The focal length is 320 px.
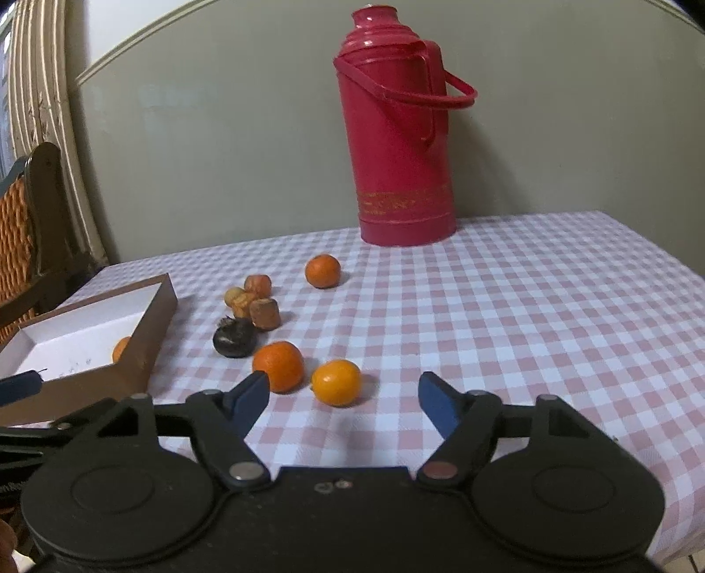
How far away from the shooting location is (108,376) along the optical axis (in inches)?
8.53

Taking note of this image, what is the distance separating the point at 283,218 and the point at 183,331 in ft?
1.15

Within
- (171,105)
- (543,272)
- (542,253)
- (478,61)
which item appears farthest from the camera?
(171,105)

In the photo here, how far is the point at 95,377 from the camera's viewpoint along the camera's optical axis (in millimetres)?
213

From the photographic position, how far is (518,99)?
1.447 ft

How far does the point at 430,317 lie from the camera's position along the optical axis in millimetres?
292

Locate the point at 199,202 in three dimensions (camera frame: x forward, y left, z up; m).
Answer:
(0.639, 0.311, 0.205)

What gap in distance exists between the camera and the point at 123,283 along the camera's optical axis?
0.55 meters

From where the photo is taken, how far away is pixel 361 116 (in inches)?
15.60

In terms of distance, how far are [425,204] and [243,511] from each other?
44.0 cm

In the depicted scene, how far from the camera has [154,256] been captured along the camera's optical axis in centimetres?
72.6

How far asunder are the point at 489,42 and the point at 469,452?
0.63 meters

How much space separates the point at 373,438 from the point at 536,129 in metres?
0.58

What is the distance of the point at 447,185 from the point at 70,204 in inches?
35.91

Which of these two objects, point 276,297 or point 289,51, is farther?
point 289,51

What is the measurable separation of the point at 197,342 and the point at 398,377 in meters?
0.21

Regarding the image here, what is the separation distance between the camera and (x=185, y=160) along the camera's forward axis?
597mm

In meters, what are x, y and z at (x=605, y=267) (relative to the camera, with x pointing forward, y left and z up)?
(0.306, -0.321, 0.037)

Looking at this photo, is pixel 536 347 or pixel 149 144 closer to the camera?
pixel 536 347

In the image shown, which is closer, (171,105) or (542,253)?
(542,253)

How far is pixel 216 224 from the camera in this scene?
65.6cm

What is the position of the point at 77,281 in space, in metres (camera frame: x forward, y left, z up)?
(0.639, 0.688, 0.041)

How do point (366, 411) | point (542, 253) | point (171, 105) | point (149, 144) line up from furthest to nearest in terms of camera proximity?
point (149, 144) → point (171, 105) → point (542, 253) → point (366, 411)
